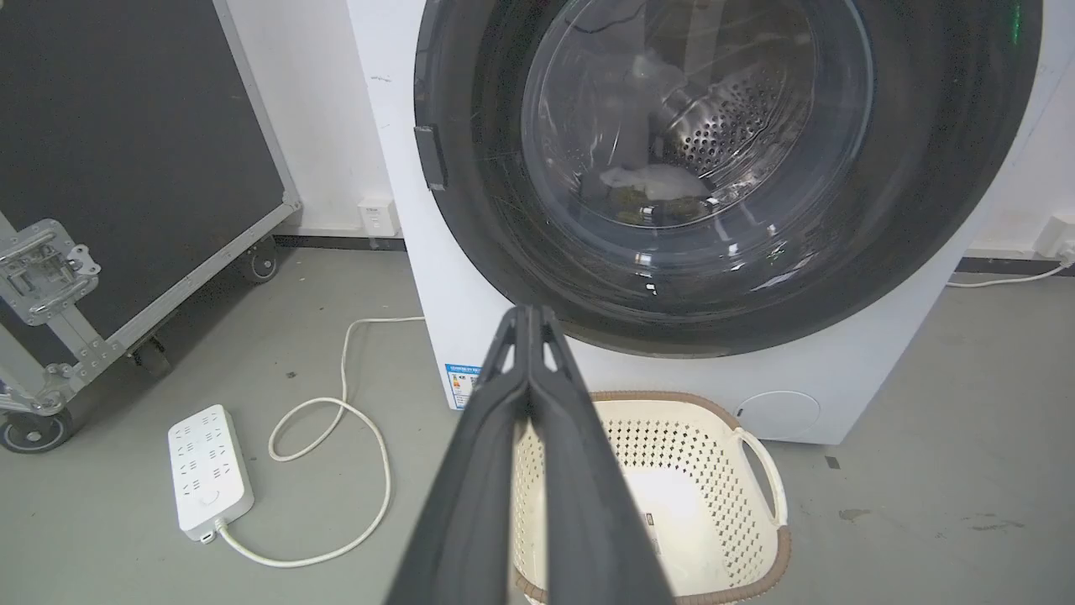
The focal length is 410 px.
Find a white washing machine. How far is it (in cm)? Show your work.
Location: (692, 169)
Opposite edges: (401, 221), (982, 221)
Span in pixels = 982 − 401 = 581 px
Actual span ≈ 60.4 cm
Distance from the camera = focal length × actual span ÷ span in pixels = 410 × 60.4 ÷ 581 = 42.6 cm
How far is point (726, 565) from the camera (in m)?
0.48
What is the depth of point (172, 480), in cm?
66.1
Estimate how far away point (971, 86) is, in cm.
28.2
